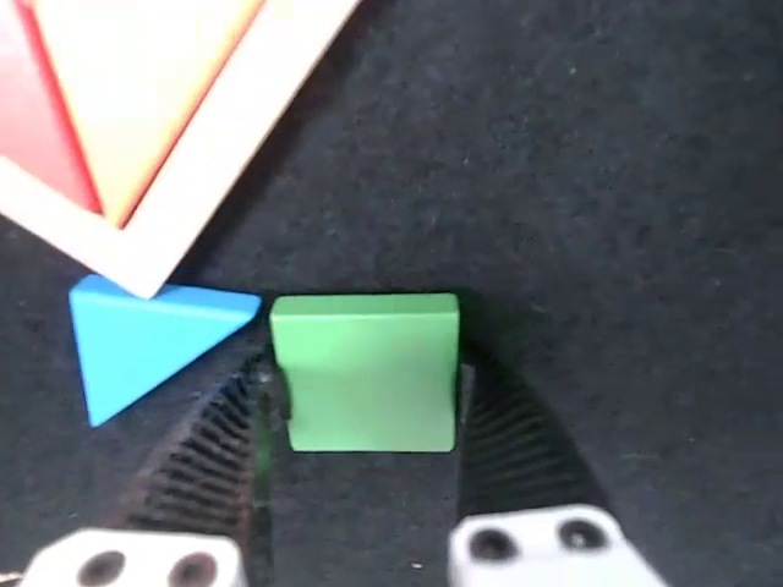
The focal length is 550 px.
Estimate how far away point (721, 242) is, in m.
0.10
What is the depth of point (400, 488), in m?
0.13
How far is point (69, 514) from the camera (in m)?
0.14
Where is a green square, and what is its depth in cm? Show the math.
Pixel: (363, 349)
Edge pixels: (284, 373), (458, 373)
Size in the image = 458 − 284 = 174 px
Physical size ≈ 3.5 cm
Depth = focal length × physical size ÷ size in the image = 550 × 3.5 ÷ 174 = 11.1 cm
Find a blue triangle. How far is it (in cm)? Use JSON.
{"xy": [140, 341], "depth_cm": 10.8}
